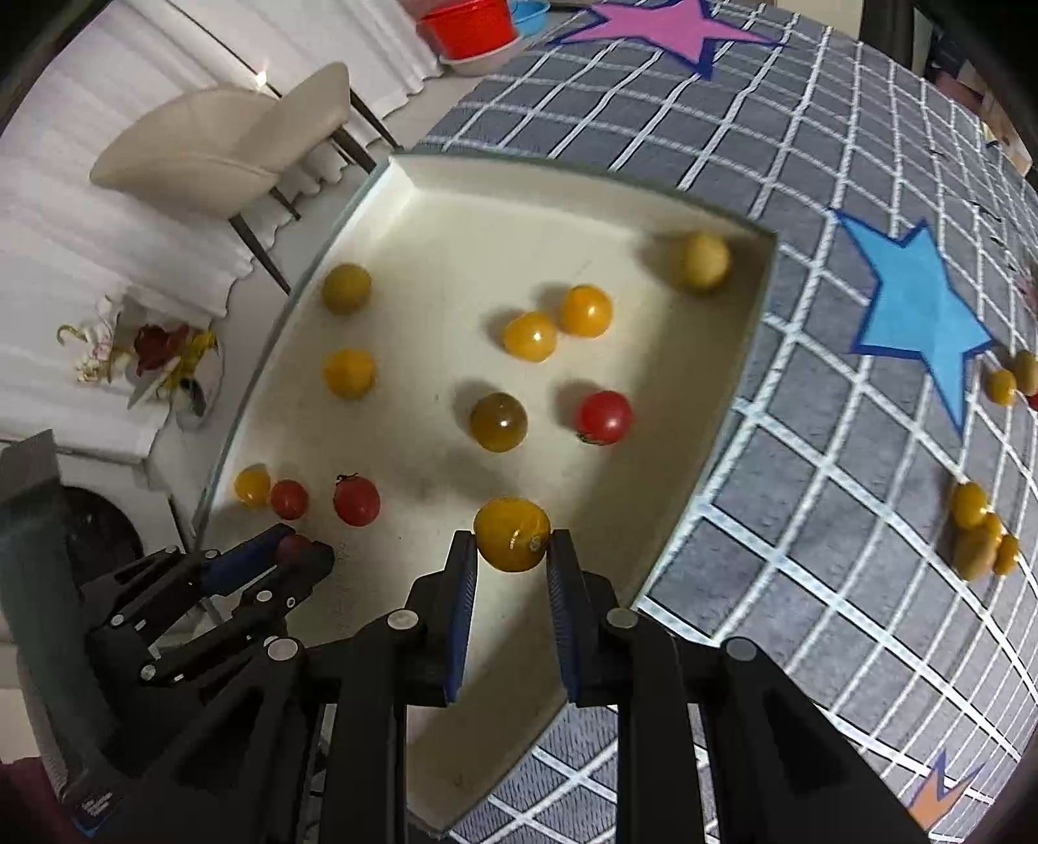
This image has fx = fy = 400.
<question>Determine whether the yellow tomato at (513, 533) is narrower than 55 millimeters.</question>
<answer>Yes</answer>
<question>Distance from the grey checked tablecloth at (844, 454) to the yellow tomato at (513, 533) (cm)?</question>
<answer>13.9 centimeters</answer>
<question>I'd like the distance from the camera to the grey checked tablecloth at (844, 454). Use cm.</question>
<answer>12.1 centimeters</answer>
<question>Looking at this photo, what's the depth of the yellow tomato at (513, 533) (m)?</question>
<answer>0.113 meters</answer>
